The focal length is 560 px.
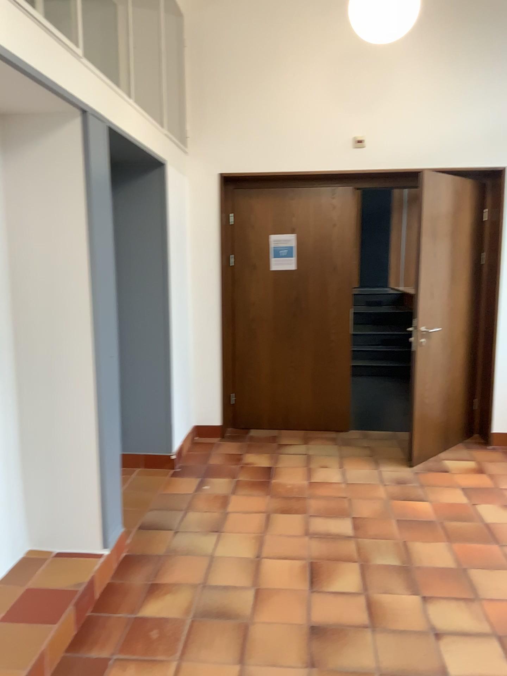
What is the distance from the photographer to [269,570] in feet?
8.96

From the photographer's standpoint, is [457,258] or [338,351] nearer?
[457,258]

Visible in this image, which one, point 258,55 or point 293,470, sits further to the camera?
point 258,55

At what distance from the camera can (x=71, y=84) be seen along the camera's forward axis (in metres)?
2.26

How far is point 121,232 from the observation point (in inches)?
154

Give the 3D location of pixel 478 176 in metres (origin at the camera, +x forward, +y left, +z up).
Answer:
(4.24, -1.70, 1.16)

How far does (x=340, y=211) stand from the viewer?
15.4 feet

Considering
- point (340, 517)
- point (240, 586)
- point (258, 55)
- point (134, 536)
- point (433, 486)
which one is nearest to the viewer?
point (240, 586)

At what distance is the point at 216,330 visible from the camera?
4.77m

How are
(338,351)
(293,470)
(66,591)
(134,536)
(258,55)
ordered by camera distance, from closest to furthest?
(66,591)
(134,536)
(293,470)
(258,55)
(338,351)

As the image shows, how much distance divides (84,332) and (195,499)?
4.87ft

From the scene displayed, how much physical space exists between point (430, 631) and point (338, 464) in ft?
6.10

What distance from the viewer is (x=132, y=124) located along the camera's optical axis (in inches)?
118

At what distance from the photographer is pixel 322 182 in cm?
468

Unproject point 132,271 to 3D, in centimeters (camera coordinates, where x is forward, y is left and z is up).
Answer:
(397, 85, 41)

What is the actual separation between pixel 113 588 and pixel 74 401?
0.88m

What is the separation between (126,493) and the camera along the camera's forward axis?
3.58 m

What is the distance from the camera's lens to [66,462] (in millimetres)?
2688

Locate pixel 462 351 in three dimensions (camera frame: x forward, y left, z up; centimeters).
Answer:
(444, -166, -16)

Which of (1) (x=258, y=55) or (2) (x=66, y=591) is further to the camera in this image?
(1) (x=258, y=55)

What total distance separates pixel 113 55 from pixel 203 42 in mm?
700

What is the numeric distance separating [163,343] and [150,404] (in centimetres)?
46

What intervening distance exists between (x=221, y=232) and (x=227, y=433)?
172 cm
